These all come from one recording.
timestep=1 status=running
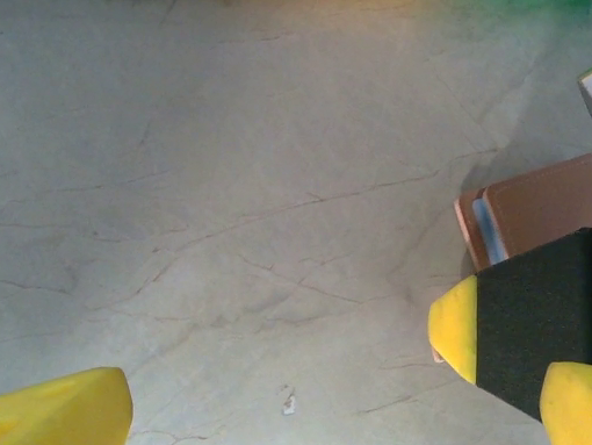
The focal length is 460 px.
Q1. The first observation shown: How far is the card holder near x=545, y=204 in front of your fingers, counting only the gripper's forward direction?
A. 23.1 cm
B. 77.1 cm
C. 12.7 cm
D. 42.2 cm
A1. C. 12.7 cm

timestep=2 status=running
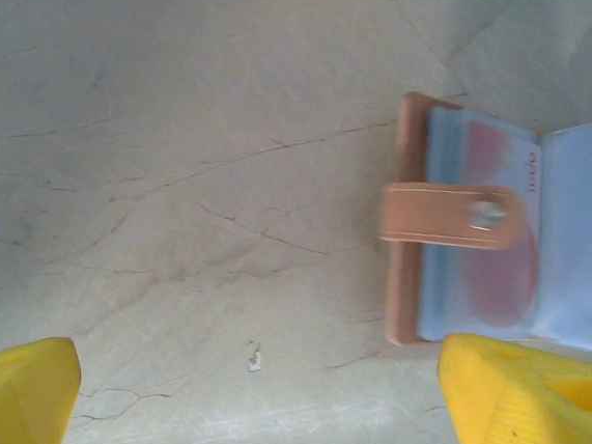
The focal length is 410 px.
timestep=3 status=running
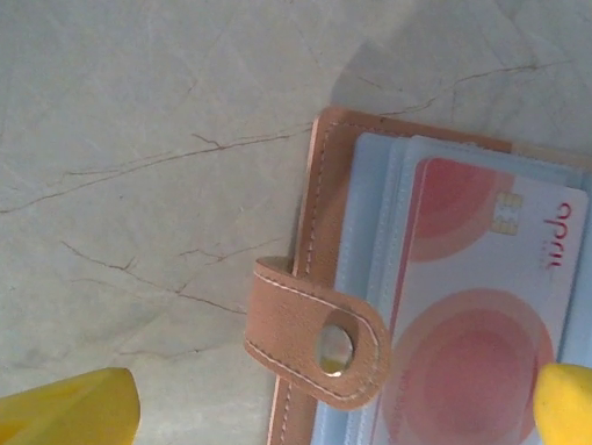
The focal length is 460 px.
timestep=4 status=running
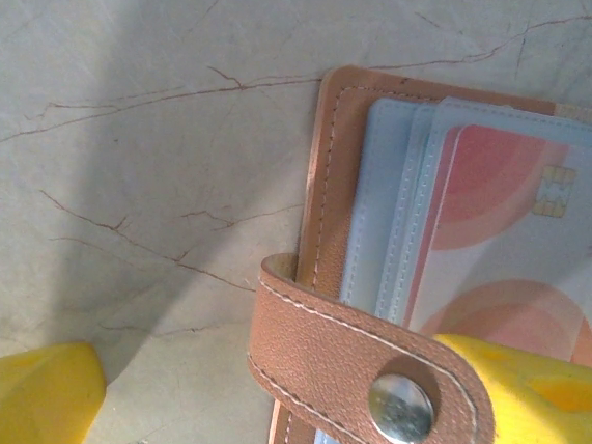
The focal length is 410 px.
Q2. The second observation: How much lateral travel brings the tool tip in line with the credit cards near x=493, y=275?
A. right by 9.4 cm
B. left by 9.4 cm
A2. A. right by 9.4 cm

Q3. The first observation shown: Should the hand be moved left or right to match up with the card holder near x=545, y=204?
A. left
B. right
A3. B. right

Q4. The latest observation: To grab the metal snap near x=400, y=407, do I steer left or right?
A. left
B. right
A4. B. right

